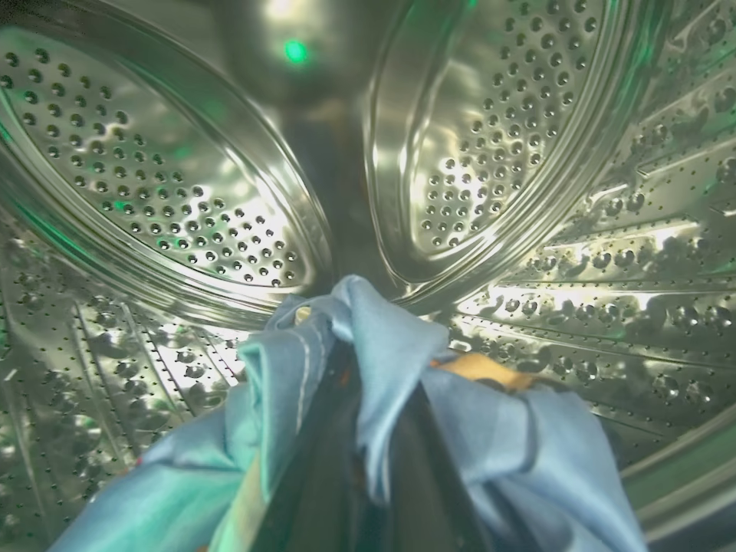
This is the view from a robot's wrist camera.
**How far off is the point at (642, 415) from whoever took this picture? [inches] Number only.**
8.1

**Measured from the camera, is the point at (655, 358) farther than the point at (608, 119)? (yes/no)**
no

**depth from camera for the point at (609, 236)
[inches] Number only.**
10.8

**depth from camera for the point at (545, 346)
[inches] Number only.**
11.1

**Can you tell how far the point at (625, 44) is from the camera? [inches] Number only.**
10.0

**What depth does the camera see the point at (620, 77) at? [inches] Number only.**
10.5

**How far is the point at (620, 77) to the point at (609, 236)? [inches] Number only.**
4.7

